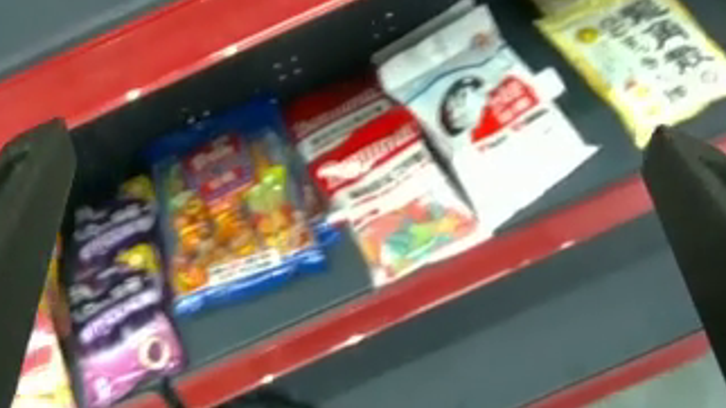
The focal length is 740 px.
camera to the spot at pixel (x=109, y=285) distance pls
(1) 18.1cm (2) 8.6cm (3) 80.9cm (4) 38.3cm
(3) 80.9cm
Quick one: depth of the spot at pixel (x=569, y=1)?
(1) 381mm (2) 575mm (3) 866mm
(3) 866mm
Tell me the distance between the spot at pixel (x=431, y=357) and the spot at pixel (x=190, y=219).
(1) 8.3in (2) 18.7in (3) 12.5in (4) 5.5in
(2) 18.7in
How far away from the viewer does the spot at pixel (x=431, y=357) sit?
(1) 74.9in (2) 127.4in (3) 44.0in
(3) 44.0in
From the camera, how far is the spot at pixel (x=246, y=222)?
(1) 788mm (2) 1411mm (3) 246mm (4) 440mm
(1) 788mm
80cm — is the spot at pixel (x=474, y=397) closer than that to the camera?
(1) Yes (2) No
(2) No
